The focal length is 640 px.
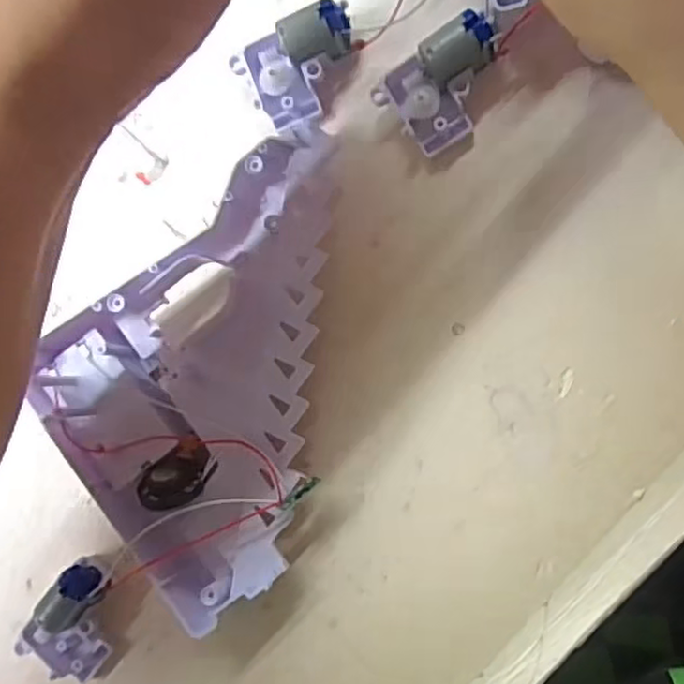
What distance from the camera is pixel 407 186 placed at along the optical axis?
263 millimetres

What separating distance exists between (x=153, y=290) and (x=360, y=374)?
0.088 meters

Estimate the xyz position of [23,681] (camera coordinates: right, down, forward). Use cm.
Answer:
(-14.0, 15.6, 31.0)

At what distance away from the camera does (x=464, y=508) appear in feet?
0.824

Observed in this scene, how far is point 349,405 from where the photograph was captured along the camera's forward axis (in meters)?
0.267

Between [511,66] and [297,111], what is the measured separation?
8.8 centimetres

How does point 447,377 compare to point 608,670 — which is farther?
point 608,670

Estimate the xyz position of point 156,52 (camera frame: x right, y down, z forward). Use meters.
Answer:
(-0.045, -0.074, 0.179)

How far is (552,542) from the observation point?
24.0 cm

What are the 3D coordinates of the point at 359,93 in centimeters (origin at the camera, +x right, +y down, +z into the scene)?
(1.0, -10.1, 26.8)

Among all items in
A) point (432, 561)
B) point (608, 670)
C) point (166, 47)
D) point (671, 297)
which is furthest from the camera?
point (608, 670)

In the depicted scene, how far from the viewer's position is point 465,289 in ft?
0.836

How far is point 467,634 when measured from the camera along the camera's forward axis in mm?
251

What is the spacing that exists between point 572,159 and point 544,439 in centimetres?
11.0

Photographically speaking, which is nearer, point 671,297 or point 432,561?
point 671,297

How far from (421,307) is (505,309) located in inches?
1.35

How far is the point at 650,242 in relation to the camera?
23.1cm

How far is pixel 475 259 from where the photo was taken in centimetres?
25.4

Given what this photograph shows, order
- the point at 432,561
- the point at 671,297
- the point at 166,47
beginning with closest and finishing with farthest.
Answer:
the point at 166,47
the point at 671,297
the point at 432,561

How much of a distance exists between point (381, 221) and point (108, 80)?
0.391 ft

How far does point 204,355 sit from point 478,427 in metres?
0.116

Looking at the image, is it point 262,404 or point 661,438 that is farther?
point 262,404

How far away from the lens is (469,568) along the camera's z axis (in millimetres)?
250
